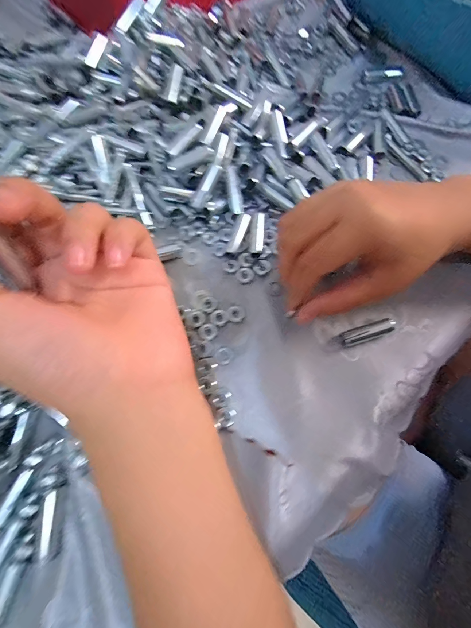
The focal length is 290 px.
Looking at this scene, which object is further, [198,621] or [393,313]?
[393,313]

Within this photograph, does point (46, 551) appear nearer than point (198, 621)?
No

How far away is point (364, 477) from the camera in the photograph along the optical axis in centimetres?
20.8

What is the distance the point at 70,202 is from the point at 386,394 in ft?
0.951

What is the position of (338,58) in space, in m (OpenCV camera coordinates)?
(0.114, -0.283, 0.318)

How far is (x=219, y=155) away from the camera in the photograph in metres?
0.246

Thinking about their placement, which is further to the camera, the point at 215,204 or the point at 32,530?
the point at 215,204

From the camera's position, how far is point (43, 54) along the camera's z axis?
31.3cm

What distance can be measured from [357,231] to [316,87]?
246 mm

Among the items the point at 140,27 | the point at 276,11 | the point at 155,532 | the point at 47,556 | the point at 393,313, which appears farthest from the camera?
the point at 276,11

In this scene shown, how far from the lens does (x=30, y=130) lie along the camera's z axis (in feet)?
0.862

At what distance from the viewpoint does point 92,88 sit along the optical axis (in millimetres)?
272

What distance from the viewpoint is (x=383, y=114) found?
0.275 meters

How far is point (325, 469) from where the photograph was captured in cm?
19.9

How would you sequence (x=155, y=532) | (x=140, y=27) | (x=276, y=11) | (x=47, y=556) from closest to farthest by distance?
(x=155, y=532), (x=47, y=556), (x=140, y=27), (x=276, y=11)

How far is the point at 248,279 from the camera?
9.37 inches

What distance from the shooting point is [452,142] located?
0.899 feet

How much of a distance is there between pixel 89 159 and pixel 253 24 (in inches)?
10.32

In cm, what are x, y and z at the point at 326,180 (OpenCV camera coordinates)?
(7.6, -11.1, 24.0)

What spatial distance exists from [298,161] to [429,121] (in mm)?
146

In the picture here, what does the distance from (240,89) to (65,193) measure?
0.630ft

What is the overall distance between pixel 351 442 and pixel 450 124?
307 mm

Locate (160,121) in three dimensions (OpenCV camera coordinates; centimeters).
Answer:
(-6.9, -17.6, 26.2)
